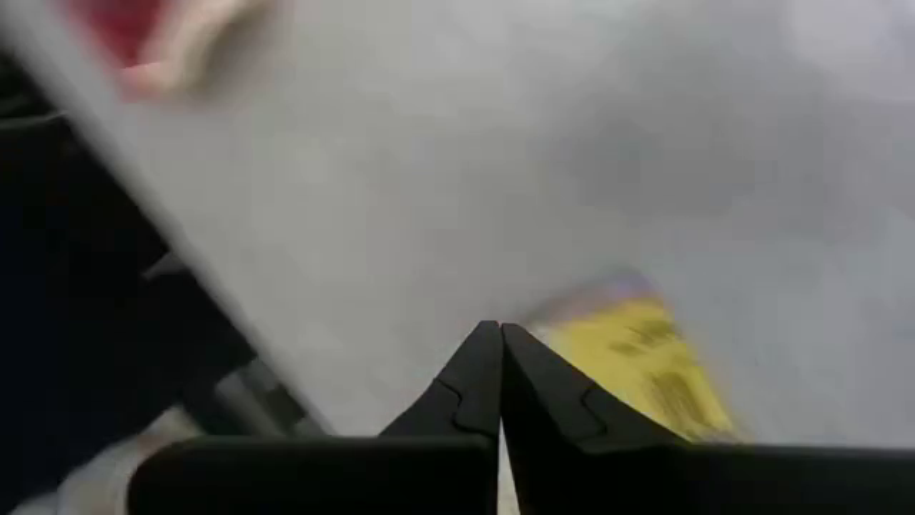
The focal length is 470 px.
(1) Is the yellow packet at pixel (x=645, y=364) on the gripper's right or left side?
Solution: Right, no doubt.
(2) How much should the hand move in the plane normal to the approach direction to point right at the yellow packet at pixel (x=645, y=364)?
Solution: Move the gripper 5.4 cm right and 3.5 cm down.
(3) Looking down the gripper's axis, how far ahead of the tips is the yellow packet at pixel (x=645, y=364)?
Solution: 4.3 cm.
